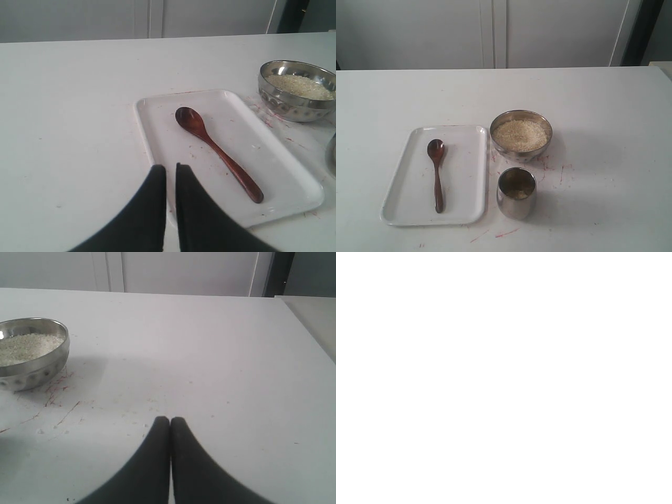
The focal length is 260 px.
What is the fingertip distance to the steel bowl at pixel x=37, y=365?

Around 29.4 cm.

